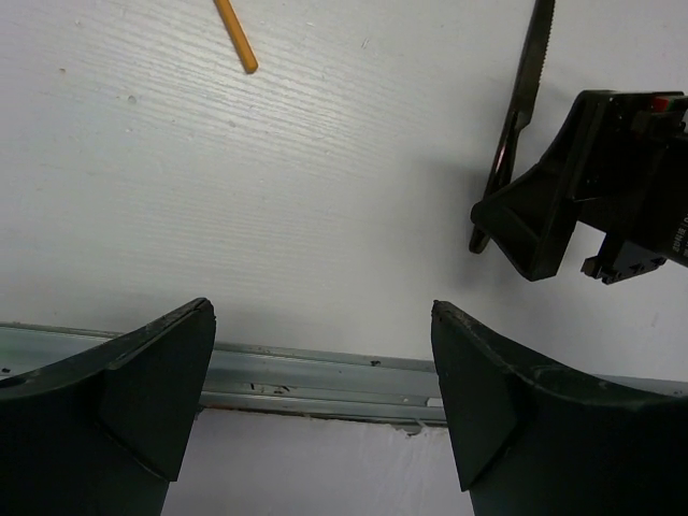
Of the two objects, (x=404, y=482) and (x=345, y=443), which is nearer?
(x=345, y=443)

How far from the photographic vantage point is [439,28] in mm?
278

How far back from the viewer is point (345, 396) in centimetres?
30.3

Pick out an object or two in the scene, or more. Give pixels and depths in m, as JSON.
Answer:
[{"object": "metal rail", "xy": [323, 376], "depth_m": 0.294}, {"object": "orange chopstick", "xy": [237, 41], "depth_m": 0.237}]

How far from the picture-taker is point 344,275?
0.936 ft

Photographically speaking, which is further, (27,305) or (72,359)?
(27,305)

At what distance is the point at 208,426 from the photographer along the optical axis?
0.270 metres

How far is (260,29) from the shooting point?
0.800 feet

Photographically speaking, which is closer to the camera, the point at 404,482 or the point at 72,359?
the point at 72,359

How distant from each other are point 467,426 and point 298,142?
0.201 meters

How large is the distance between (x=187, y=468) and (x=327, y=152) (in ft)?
0.729

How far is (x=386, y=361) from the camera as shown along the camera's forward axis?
30.9cm

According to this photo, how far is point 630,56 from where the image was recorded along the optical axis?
33.1 cm

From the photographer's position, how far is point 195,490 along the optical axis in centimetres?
27.4

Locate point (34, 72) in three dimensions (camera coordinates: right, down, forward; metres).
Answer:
(-0.154, -0.097, 0.214)

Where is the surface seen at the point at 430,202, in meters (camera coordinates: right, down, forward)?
(0.066, -0.042, 0.297)

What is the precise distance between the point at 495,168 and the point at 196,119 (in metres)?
0.207

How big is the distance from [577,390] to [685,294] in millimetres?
439
